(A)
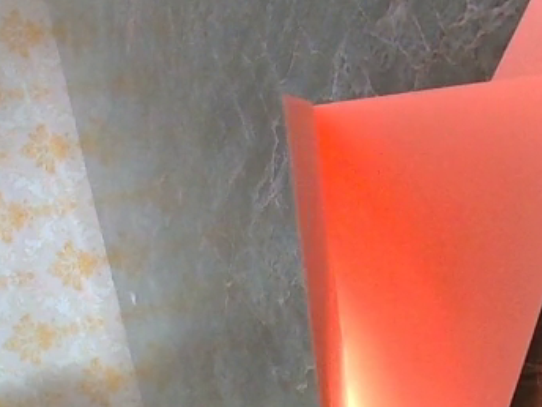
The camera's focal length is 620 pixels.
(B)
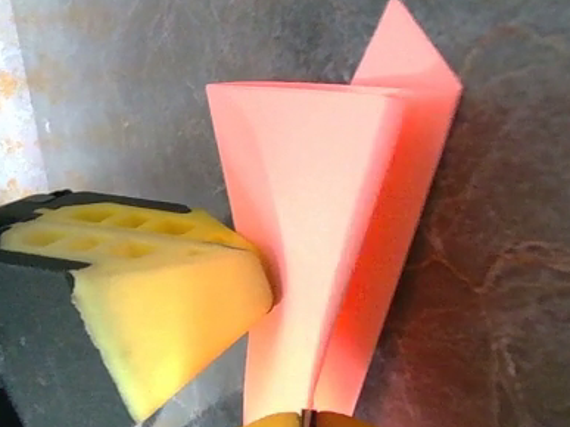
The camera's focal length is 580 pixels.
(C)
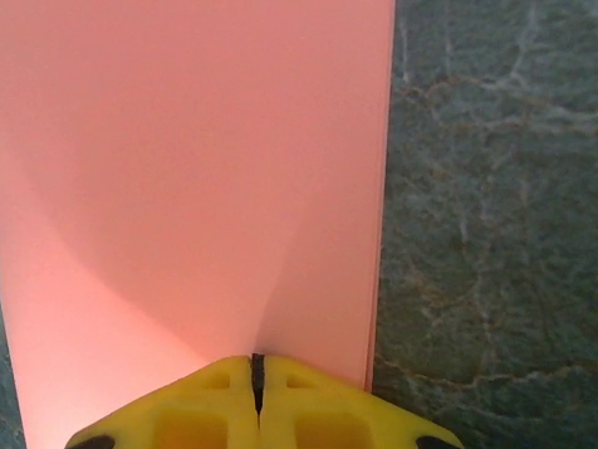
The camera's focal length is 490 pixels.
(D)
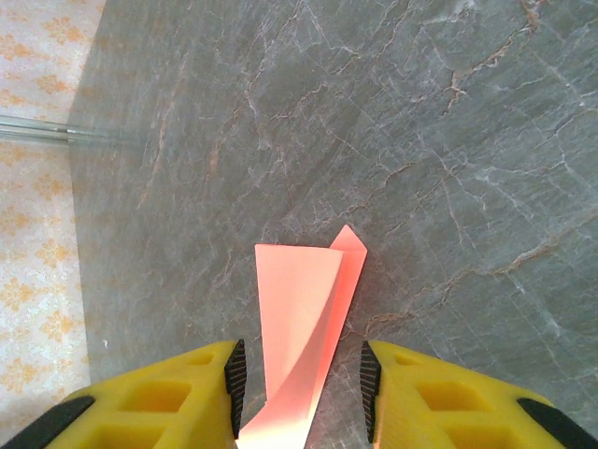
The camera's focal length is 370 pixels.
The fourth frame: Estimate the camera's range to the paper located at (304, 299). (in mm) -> 206
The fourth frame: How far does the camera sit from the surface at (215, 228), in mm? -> 285
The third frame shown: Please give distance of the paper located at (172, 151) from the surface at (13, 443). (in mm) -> 183
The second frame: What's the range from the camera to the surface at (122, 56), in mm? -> 229
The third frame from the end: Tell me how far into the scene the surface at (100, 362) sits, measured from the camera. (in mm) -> 117
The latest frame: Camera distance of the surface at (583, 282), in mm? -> 112
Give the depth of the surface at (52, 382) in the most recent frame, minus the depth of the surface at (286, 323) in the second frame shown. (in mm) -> 531
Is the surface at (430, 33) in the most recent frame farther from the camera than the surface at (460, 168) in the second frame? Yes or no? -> Yes
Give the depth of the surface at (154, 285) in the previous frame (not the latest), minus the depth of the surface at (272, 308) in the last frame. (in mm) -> -119
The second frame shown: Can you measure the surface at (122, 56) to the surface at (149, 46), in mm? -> 41
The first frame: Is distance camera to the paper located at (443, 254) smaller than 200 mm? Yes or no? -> Yes
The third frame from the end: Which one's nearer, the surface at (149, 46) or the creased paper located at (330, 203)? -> creased paper located at (330, 203)
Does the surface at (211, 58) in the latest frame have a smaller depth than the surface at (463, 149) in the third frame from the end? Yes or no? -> No
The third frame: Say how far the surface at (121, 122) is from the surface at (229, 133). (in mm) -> 33
